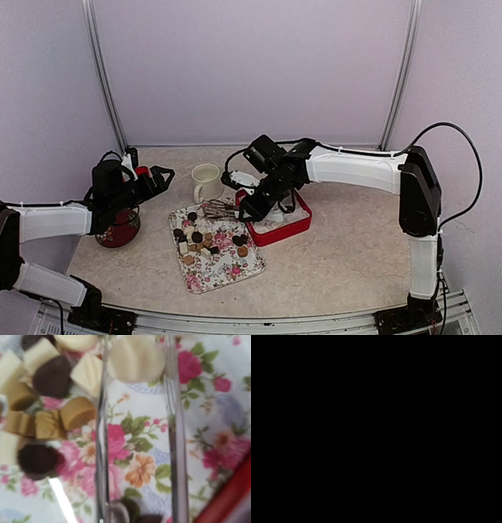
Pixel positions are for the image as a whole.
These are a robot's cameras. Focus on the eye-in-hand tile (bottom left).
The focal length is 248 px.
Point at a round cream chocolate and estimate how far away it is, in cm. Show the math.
Location: (135, 356)
Endpoints: (108, 357), (164, 357)
Apparent size = 164 - 108 = 56 px
Actual size: about 3.2 cm
Depth = focal length * actual size / apparent size = 248 * 3.2 / 56 = 14.2 cm
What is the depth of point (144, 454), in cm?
18.2
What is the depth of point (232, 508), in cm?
12.0
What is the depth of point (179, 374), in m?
0.180
